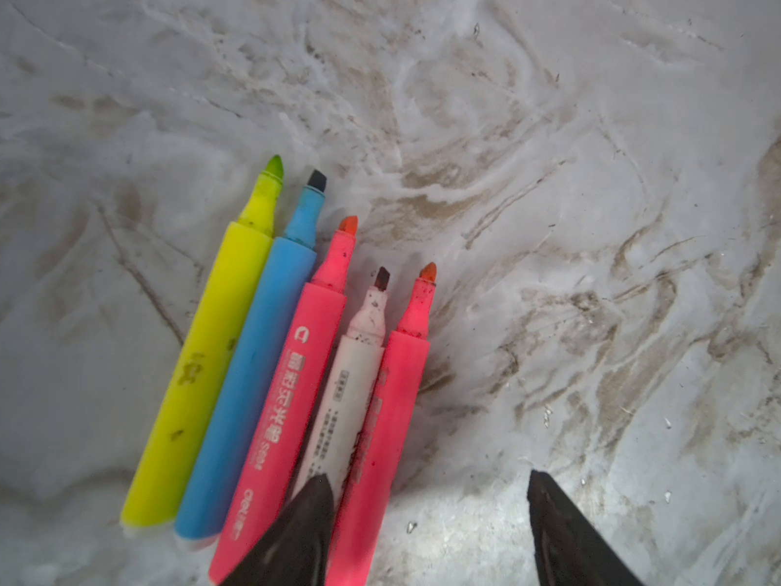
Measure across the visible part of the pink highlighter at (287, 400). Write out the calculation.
Real size ≈ 1.5 cm
Edges: (267, 394), (312, 409)
Apparent size = √((312 − 267)² + (409 − 394)²) = 47 px
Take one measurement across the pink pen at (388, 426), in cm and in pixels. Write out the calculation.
Real size ≈ 1.5 cm
Edges: (365, 420), (407, 431)
Apparent size = √((407 − 365)² + (431 − 420)²) = 43 px
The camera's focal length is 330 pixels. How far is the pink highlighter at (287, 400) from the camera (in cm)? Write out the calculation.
Depth = focal length × real size ÷ apparent size = 330 × 1.5 ÷ 47 = 10.5 cm
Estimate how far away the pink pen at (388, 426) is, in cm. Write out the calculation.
Depth = focal length × real size ÷ apparent size = 330 × 1.5 ÷ 43 = 11.5 cm
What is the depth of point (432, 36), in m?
0.132
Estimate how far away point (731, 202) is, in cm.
14.1
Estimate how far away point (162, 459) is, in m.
0.103
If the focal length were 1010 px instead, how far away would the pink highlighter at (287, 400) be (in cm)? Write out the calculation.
Depth = focal length × real size ÷ apparent size = 1010 × 1.5 ÷ 47 = 32.2 cm
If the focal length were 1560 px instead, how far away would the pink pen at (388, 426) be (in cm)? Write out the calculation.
Depth = focal length × real size ÷ apparent size = 1560 × 1.5 ÷ 43 = 54.4 cm
